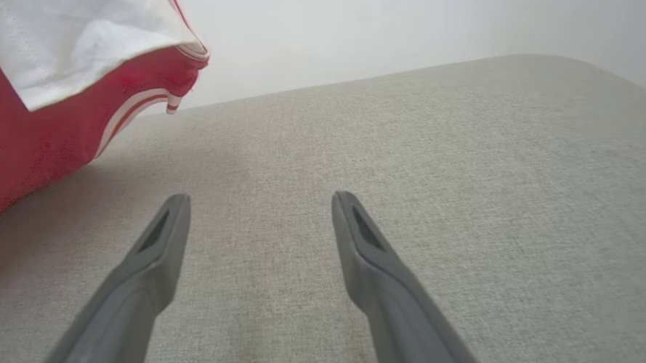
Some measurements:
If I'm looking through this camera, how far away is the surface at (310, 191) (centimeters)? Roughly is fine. 26
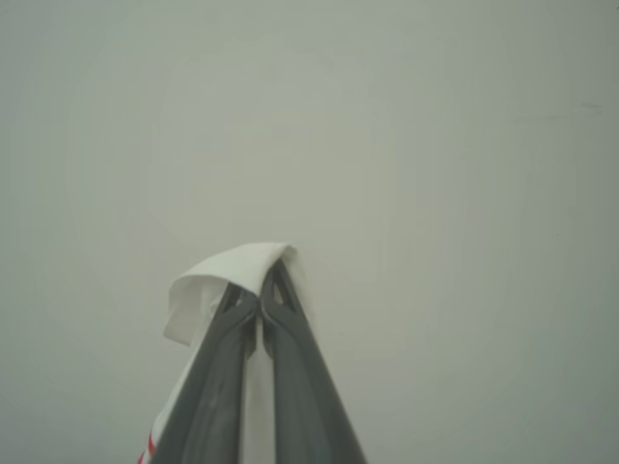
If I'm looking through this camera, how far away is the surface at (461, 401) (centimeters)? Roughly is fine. 41
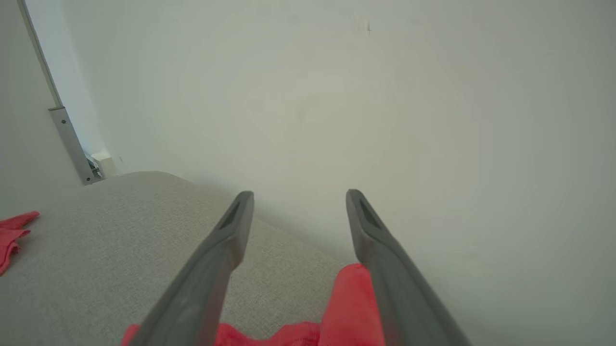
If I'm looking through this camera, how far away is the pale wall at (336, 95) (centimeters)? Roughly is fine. 35
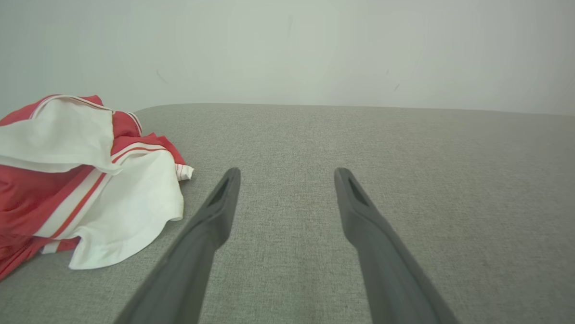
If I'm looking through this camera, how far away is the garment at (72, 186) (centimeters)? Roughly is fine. 18
